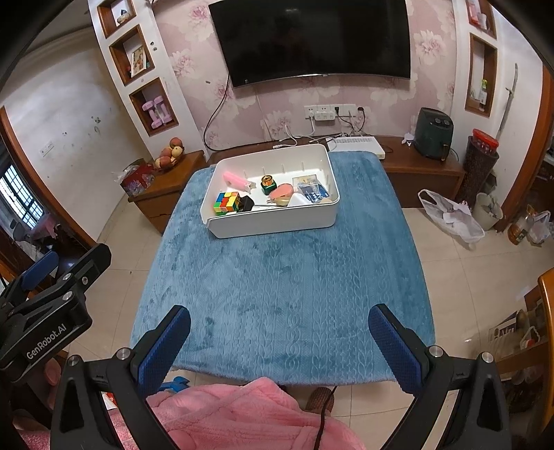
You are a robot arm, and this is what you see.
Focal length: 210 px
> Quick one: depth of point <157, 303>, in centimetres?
~44.1 centimetres
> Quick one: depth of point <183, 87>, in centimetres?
~101.2 centimetres
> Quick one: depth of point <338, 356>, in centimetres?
~31.9 centimetres
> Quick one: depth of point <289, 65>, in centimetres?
~88.0 centimetres
